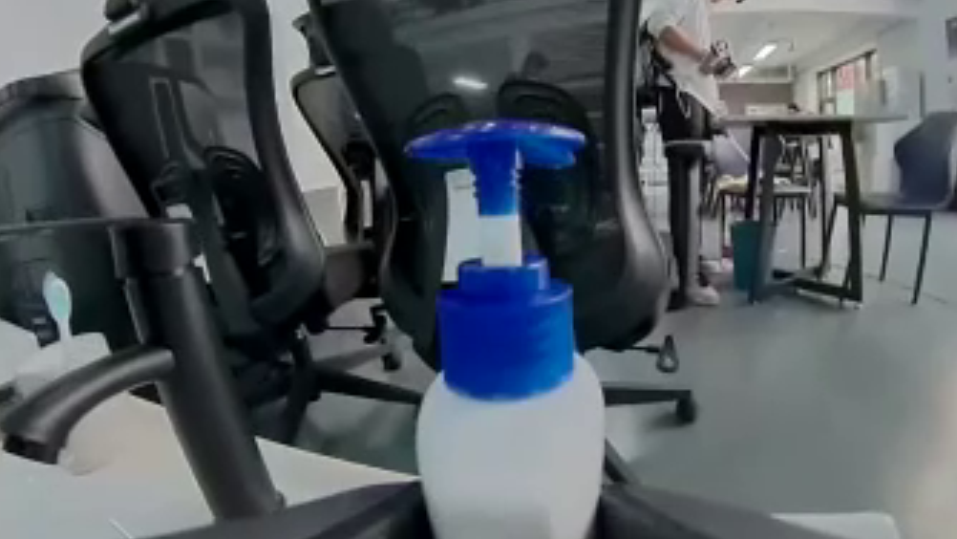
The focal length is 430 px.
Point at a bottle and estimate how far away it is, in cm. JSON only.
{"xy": [514, 408], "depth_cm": 9.1}
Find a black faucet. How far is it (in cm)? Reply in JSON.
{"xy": [156, 250], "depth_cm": 16.1}
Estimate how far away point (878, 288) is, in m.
1.647
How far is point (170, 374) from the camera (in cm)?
17.2
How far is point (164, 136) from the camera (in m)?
0.700
